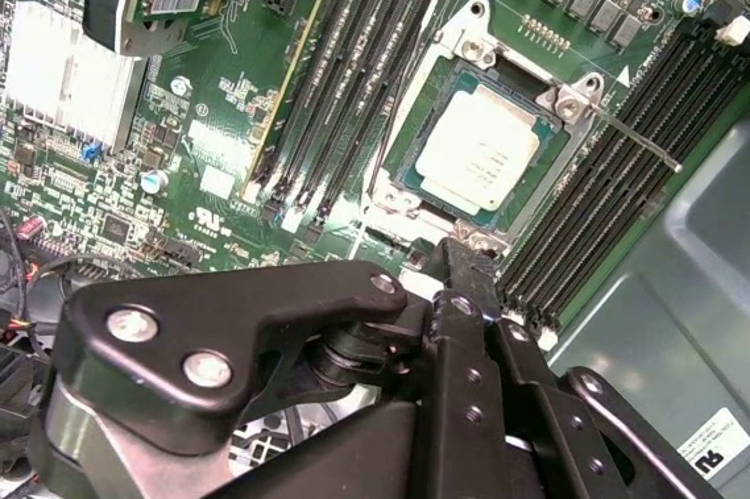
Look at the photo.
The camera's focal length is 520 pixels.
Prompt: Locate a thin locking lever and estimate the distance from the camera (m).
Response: (637,138), 0.223 meters

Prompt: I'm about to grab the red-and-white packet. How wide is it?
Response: No red-and-white packet in this image.

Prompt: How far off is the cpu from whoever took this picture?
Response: About 0.219 meters.

